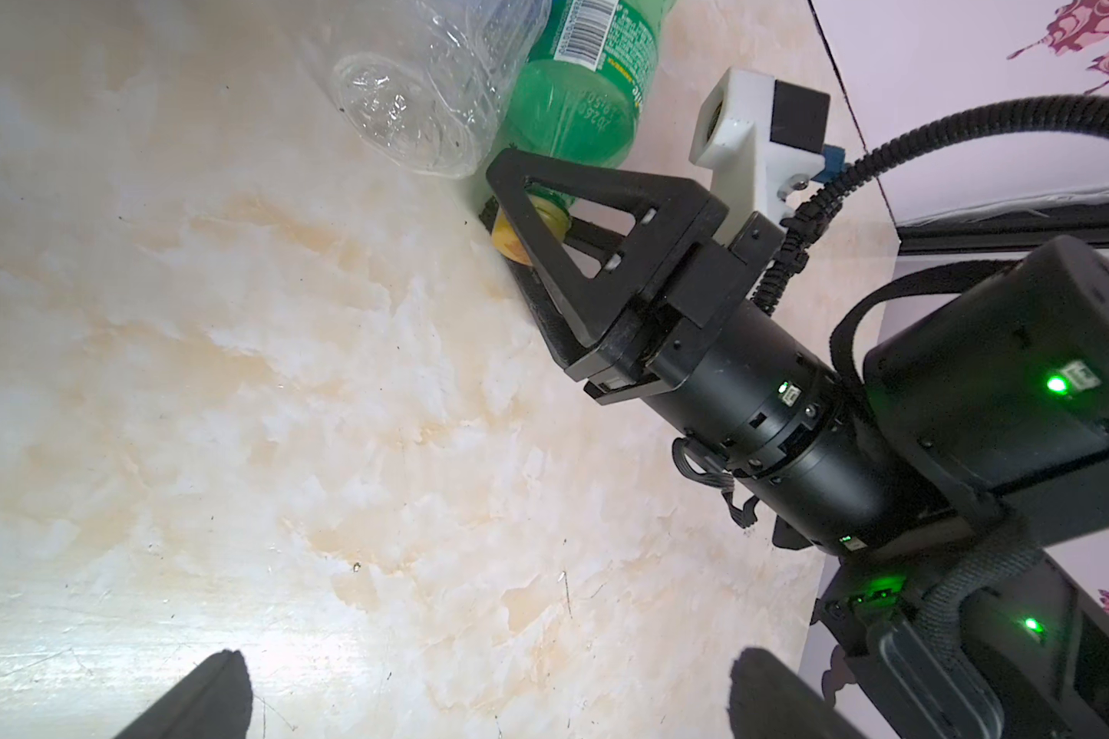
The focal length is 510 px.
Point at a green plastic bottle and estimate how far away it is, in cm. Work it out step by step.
Pixel: (576, 103)
Endpoints: (544, 31), (655, 66)
Apparent size = √((655 - 544)² + (66 - 31)²) = 116 px
Actual size ≈ 4.8 cm
Depth = focal length · actual size / apparent size = 510 · 4.8 / 116 = 21.1 cm
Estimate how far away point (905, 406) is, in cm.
16.7
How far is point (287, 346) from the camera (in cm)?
19.4
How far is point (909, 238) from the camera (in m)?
0.73
